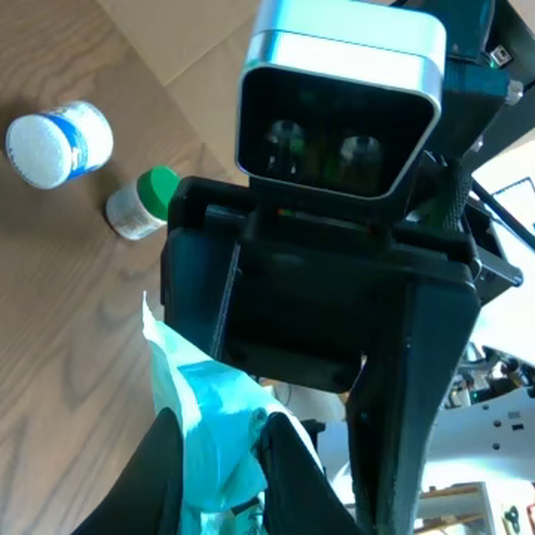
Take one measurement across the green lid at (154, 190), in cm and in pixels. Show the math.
Actual size ≈ 5.9 cm
Opposite edges: (148, 212), (163, 166)
Size in the image = √((163 − 148)² + (212 − 166)²) = 48 px
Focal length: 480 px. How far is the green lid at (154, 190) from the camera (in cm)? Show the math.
Distance = focal length × actual size ÷ size in the image = 480 × 5.9 ÷ 48 = 59.0 cm
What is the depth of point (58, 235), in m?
0.530
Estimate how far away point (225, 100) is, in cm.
83.2
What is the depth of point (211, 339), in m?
0.129
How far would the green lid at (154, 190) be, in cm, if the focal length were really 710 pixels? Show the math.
Distance = focal length × actual size ÷ size in the image = 710 × 5.9 ÷ 48 = 87.3 cm
